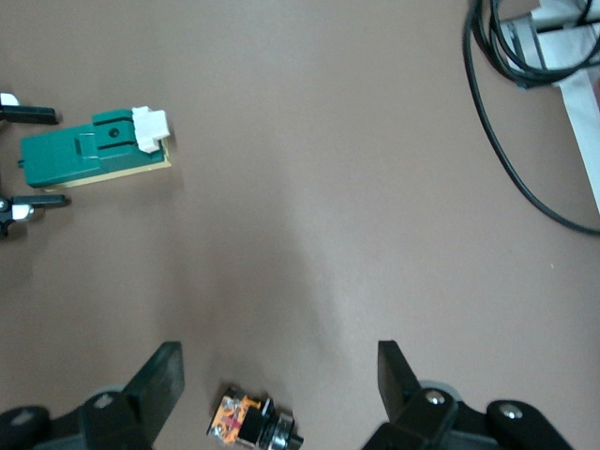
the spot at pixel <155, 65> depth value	36.1 cm
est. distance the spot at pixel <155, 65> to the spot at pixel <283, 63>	12.9 cm
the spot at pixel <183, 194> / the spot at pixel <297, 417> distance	23.2 cm
